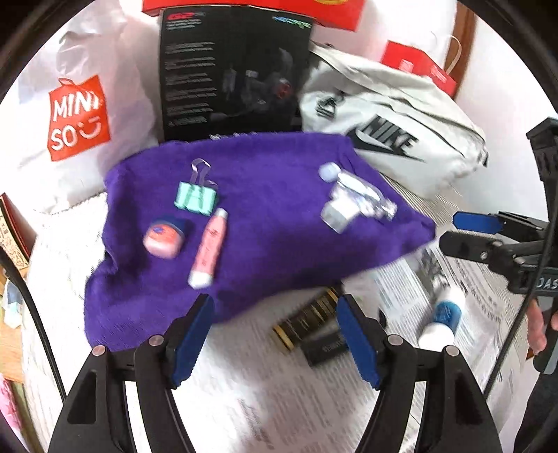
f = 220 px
Input: From this vantage point, how far off is point column 190, row 127 (cm)?
Output: 26.4
Input: From this vantage point, how far off is point column 265, row 172 (cm)?
Output: 27.3
Input: From this vantage point, how far off is point column 104, row 270 (cm)?
Output: 12.2
Input: From this vantage point, how far off is point column 411, row 338 (cm)?
Output: 16.4
Input: From this vantage point, how far off is point column 229, row 412 (cm)?
Output: 11.3
Input: From this vantage point, how far off is point column 308, row 308 (cm)?
Output: 16.4
Input: Where along the depth axis is point column 113, row 174, counting from the camera (cm)?
Output: 19.3
Input: What is the Euclidean distance between point column 190, row 127 and point column 113, row 174 (cm)?
Output: 13.1
